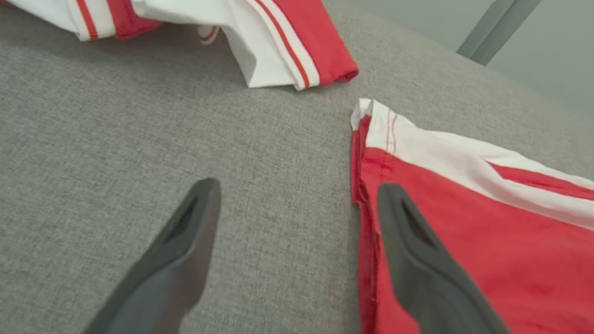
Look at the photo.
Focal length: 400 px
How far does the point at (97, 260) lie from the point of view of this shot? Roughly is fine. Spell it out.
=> five inches
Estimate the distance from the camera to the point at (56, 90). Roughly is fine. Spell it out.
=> six inches
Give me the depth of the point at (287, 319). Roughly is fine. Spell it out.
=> five inches
